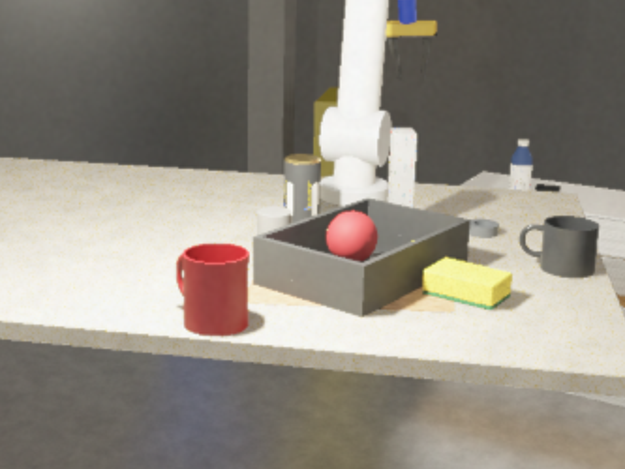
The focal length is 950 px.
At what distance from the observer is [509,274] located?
1.390 metres

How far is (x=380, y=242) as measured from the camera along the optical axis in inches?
64.21

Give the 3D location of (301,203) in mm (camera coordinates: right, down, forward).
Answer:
(-20, -56, 1707)

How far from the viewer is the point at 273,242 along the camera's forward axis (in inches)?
54.62

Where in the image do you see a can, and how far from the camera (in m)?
(303, 186), 1.698 m

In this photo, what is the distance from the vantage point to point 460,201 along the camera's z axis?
1917 mm

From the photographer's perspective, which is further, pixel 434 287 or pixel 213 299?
pixel 434 287

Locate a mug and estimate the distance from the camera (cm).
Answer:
(214,287), 122.5 cm

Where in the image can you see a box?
(402,166)

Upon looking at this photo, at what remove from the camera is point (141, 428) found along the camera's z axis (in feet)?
8.243

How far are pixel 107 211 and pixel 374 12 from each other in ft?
2.071

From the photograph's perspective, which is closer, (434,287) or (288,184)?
(434,287)

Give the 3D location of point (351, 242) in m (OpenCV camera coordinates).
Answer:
(0.059, 0.012, 1.424)

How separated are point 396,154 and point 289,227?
28.8 centimetres

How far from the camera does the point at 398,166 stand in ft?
5.422

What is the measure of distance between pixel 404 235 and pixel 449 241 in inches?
5.14

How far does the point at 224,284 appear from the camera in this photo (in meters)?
1.226

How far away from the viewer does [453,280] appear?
1375 millimetres

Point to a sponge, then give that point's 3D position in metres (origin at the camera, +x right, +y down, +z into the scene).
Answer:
(468, 284), at (0.222, 0.071, 1.362)

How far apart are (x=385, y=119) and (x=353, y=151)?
0.091m
